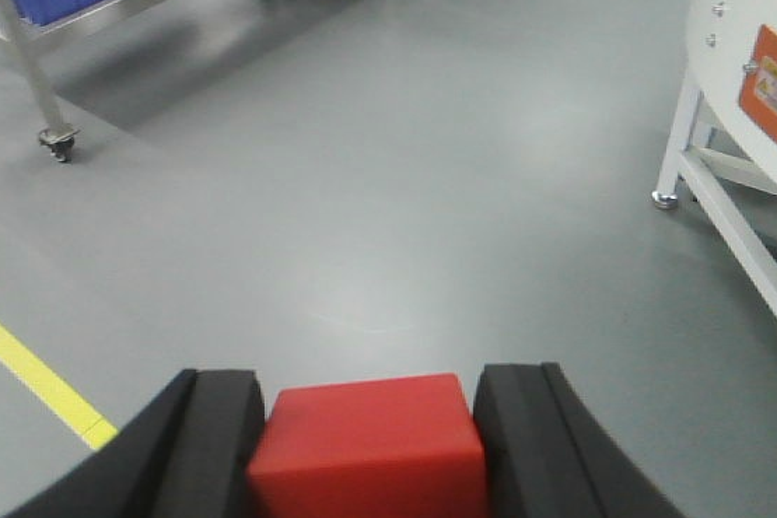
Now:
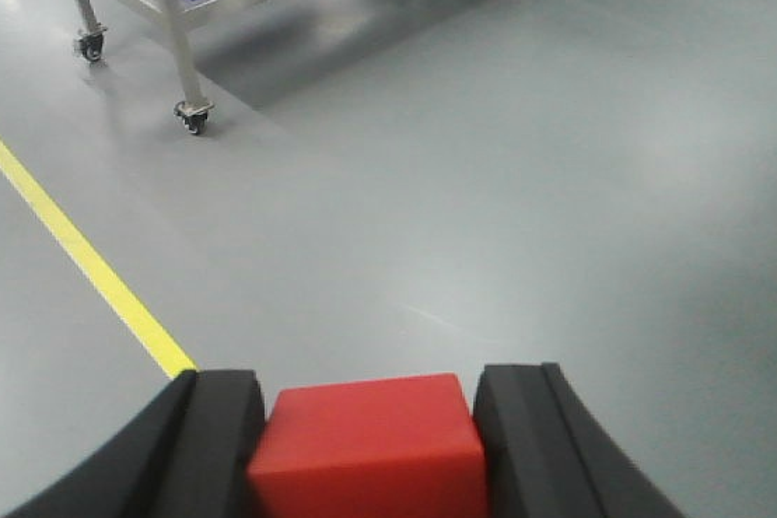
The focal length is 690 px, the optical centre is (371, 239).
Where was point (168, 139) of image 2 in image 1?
[35, 169]
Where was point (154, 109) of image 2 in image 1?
[18, 140]
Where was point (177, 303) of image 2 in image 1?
[54, 336]
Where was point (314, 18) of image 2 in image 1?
[180, 35]
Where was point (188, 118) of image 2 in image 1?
[52, 146]
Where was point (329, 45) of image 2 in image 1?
[198, 60]
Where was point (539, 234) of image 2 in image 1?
[414, 225]
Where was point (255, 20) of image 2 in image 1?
[119, 41]
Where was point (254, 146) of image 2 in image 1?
[126, 168]
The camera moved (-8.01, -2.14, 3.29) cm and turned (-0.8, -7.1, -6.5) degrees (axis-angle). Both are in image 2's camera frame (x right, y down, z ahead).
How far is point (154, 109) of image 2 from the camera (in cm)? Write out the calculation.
Match in image 1: (18, 140)
Lens distortion: small
With the camera's turn undone = (18, 140) rotated by (0.8, 7.1, 6.5) degrees = (132, 103)
Shift in x = 132 - 154 = -22 px
Pixels from centre = 132 - 371 = -239 px
Depth = (focal length × move right - pixels from centre × move ahead) / shift = (690 × (-8.01) - (-239) × 3.29) / (-22) = (-5526.9 - (-786.31)) / (-22) = -4740.59 / (-22) = 215.5 cm
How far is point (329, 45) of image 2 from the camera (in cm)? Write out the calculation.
Match in image 1: (198, 60)
Lens distortion: small
With the camera's turn undone = (198, 60) rotated by (0.8, 7.1, 6.5) degrees = (307, 40)
Shift in x = 307 - 329 = -22 px
Pixels from centre = 307 - 371 = -64 px
Depth = (focal length × move right - pixels from centre × move ahead) / shift = (690 × (-8.01) - (-64) × 3.29) / (-22) = (-5526.9 - (-210.56)) / (-22) = -5316.34 / (-22) = 241.7 cm
